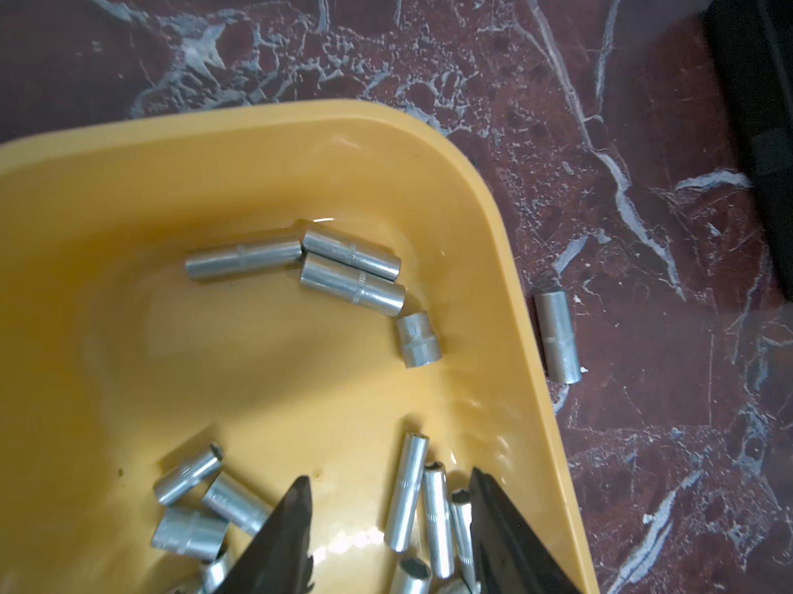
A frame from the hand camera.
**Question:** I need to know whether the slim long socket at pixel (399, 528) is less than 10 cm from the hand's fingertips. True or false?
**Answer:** true

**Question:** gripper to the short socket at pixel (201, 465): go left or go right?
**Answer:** left

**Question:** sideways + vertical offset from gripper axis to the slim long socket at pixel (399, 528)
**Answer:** right: 0.3 cm, then down: 6.8 cm

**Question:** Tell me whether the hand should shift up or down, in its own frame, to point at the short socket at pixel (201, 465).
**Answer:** down

